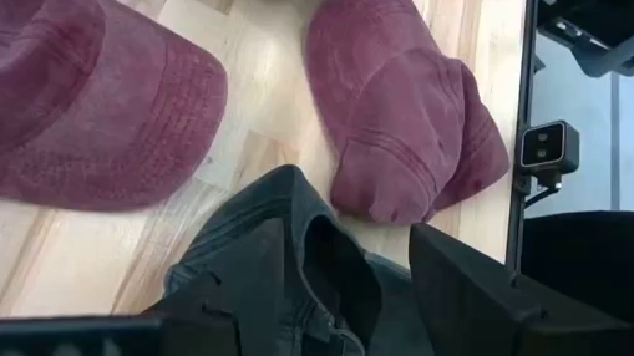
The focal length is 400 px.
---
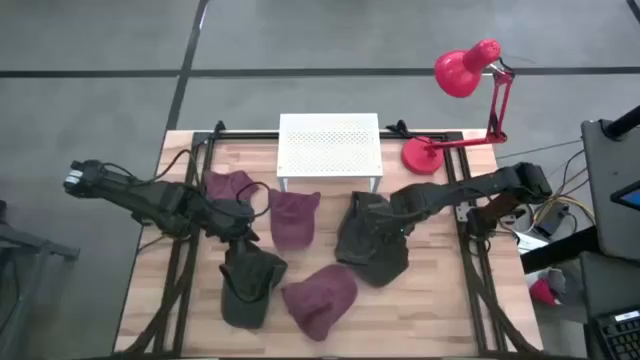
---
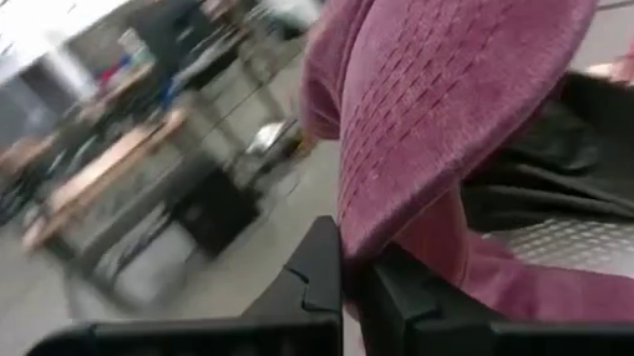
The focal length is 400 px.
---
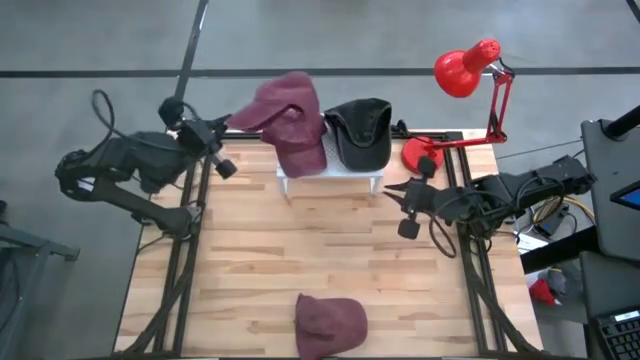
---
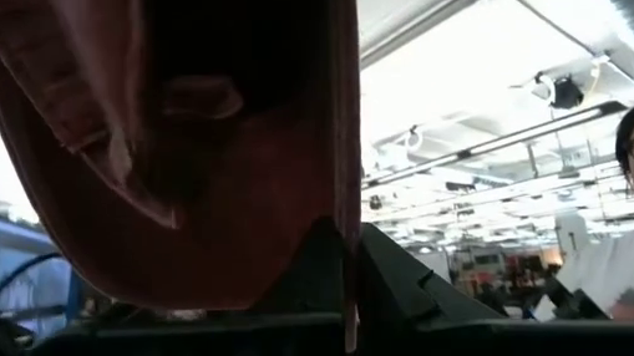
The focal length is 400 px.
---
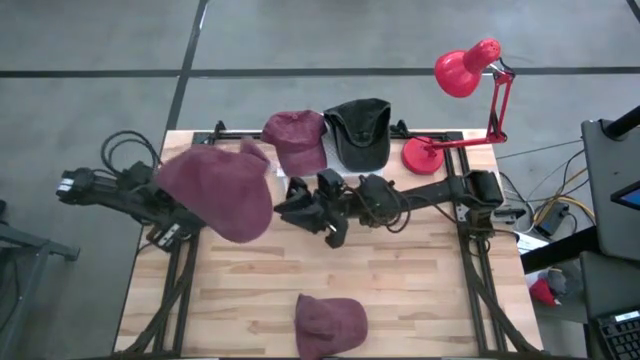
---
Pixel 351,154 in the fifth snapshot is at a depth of three inches.
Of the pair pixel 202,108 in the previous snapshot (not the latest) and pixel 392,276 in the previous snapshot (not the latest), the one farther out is pixel 202,108 in the previous snapshot (not the latest).
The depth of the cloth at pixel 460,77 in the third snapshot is three inches.
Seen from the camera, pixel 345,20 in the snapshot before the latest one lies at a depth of three inches.
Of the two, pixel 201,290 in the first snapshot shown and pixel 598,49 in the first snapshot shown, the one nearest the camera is pixel 201,290 in the first snapshot shown.
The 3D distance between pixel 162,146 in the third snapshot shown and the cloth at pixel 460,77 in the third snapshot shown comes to one hundred twenty-one inches.
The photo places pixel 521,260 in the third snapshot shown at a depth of fifteen inches.
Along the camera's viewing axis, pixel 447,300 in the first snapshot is three inches out.
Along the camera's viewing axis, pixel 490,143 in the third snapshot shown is three inches out.
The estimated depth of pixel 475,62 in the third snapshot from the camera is three inches.
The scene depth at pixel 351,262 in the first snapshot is ten inches.
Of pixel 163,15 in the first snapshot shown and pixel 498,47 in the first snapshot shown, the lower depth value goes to pixel 163,15 in the first snapshot shown.
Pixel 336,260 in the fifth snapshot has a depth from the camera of three inches.
